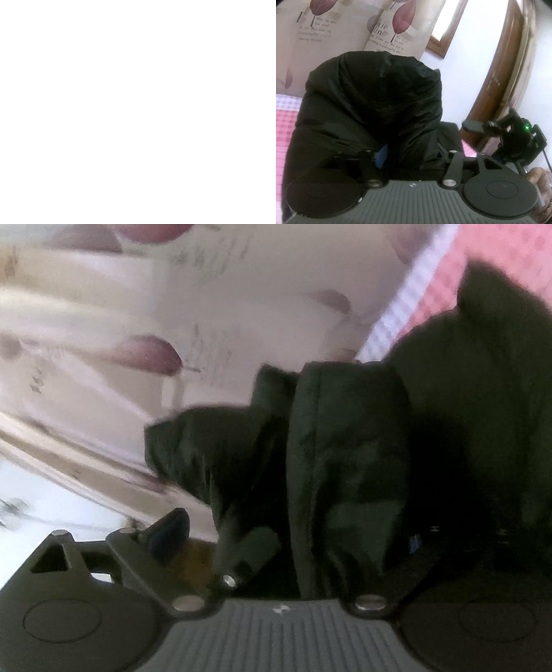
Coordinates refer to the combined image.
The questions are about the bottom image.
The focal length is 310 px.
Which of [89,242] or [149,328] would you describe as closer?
[89,242]

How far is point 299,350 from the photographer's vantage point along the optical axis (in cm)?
51.6

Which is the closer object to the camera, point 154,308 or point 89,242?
point 89,242

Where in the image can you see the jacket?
(409, 453)

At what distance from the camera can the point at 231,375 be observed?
55.6 centimetres

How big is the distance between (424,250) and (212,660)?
17.51 inches

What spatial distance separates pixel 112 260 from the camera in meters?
0.36

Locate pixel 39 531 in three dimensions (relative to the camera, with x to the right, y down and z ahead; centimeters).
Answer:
(-136.2, 48.6, 136.7)

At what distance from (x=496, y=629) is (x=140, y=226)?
0.46 metres

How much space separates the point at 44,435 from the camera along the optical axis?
0.84 metres

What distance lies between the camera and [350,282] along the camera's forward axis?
382mm

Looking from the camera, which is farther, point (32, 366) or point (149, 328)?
point (32, 366)

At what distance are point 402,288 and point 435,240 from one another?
0.289 ft

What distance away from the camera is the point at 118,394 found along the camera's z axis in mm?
696

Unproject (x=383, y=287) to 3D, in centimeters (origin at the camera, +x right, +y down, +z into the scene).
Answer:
(15.1, -22.5, 37.8)

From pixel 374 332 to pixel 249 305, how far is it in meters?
0.20

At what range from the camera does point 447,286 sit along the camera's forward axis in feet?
0.86

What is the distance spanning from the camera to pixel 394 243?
32.5cm
